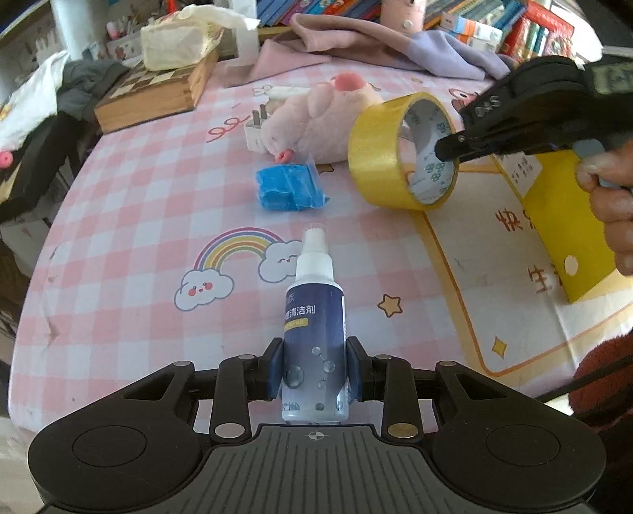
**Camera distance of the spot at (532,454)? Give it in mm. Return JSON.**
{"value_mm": 43}

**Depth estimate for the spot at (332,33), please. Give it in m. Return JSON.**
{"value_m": 0.359}

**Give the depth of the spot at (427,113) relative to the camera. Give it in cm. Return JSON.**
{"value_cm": 19.3}

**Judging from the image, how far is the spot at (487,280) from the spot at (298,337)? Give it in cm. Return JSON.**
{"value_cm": 16.0}

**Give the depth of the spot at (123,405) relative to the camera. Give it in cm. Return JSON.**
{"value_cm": 6.0}

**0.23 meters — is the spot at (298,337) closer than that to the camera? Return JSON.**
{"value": true}

